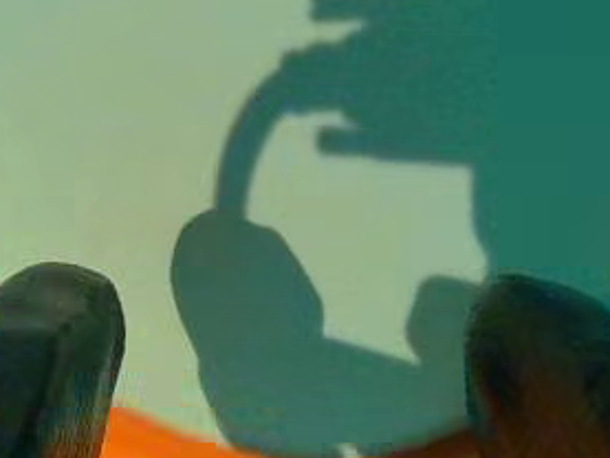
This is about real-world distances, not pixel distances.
- distance the spot at pixel (241, 53) to the spot at pixel (181, 421): 5.7 centimeters
- sensor-to-spot at pixel (181, 421) distance: 13.8 centimeters
- d(the spot at pixel (84, 159), the spot at pixel (245, 210)): 3.1 centimeters
- true distance the spot at pixel (31, 60) to the spot at pixel (97, 142): 2.0 centimeters
- depth at the spot at pixel (241, 53): 13.3 centimeters
- the spot at pixel (31, 60) camera distance: 15.0 centimeters
- the spot at pixel (371, 313) z distance from camera: 12.6 centimeters
